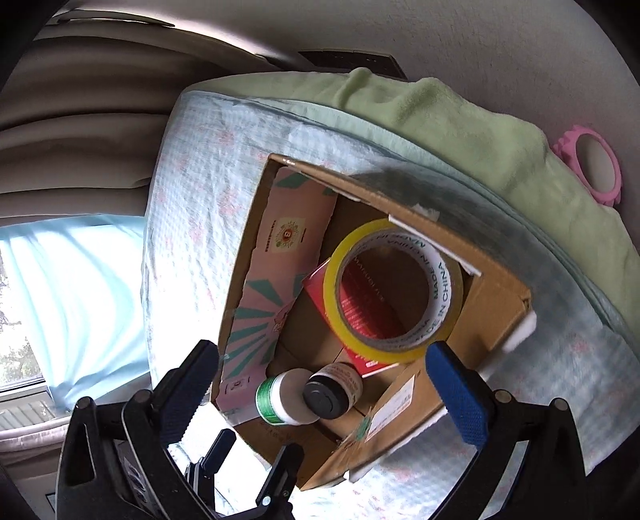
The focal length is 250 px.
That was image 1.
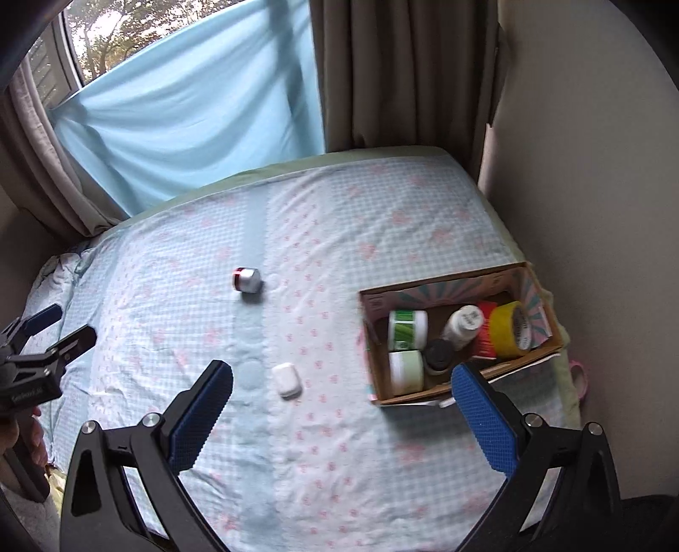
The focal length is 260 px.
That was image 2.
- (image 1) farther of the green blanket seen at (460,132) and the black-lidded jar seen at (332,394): the black-lidded jar
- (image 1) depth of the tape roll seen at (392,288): 211 millimetres
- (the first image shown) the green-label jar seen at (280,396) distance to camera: 237 millimetres
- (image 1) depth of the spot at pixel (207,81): 350 millimetres
